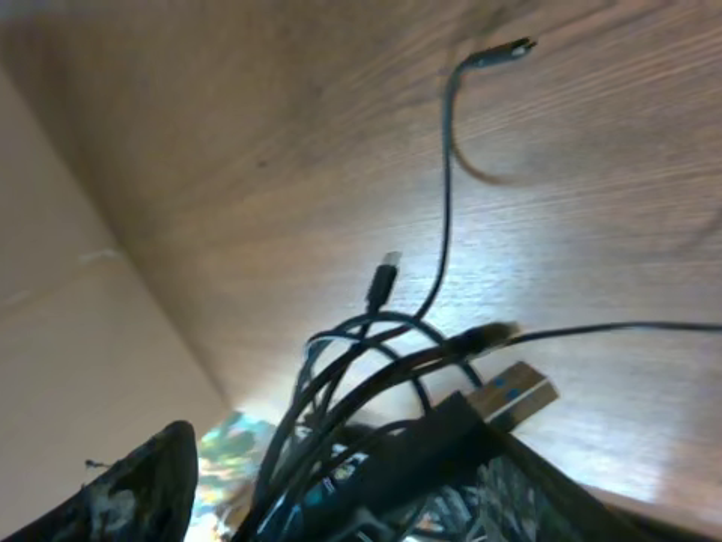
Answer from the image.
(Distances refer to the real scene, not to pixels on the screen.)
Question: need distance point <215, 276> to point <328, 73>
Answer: Around 39.7 cm.

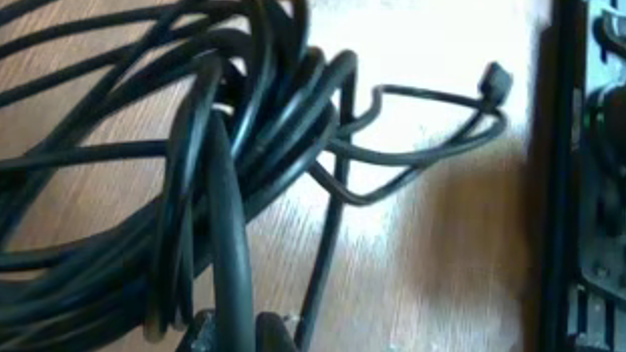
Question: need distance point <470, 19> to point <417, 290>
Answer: Around 18.3 cm.

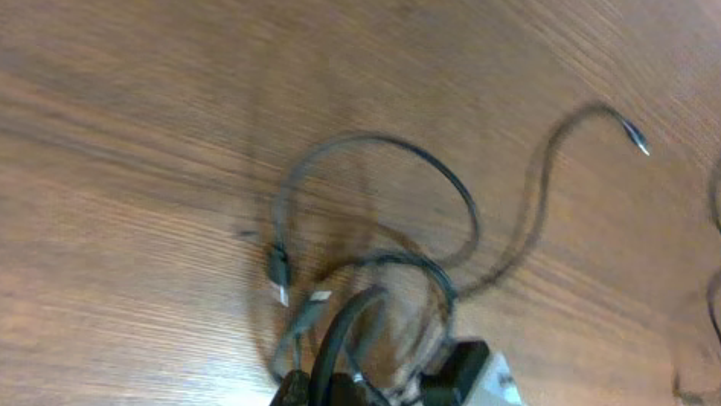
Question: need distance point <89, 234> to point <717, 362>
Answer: Around 70.3 cm.

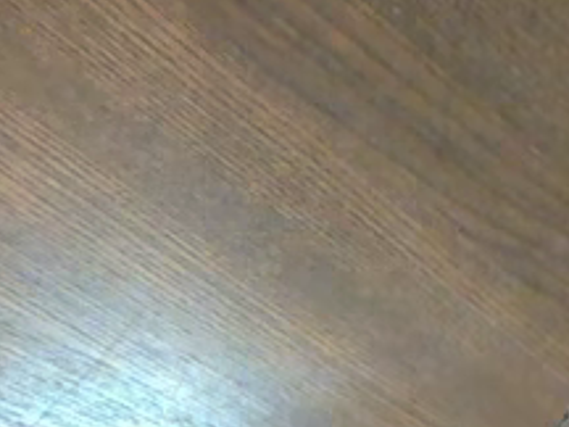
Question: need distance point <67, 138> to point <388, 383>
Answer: Around 15.0 cm.

